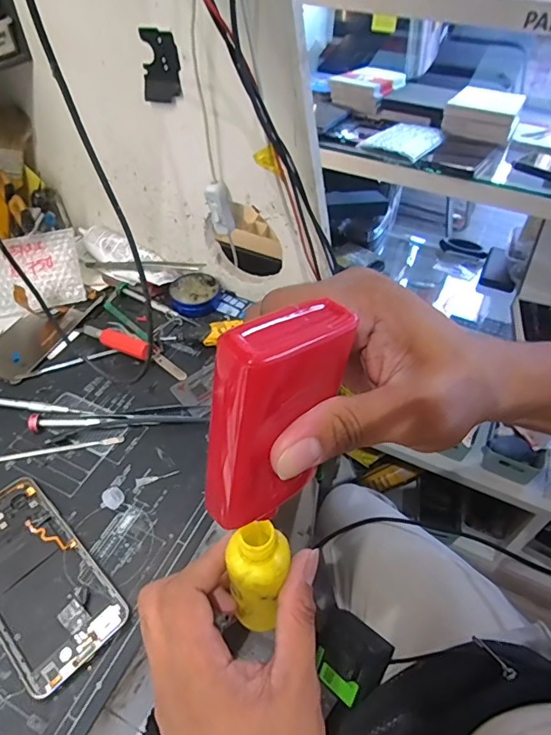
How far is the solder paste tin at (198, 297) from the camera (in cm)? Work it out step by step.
Edge pixels: (168, 293), (221, 293)
Actual span parallel to the image plane ≈ 6.5 cm
Span in pixels = 221 - 168 = 53 px
Focal length ≈ 470 px
Depth = focal length * actual span / span in pixels = 470 * 6.5 / 53 = 57.6 cm
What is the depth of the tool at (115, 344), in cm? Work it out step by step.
Edge pixels: (82, 328), (148, 354)
Actual span parallel to the image plane ≈ 8.0 cm
Span in pixels = sqrt((148 - 82)^2 + (354 - 328)^2) = 71 px
Depth = focal length * actual span / span in pixels = 470 * 8.0 / 71 = 53.0 cm
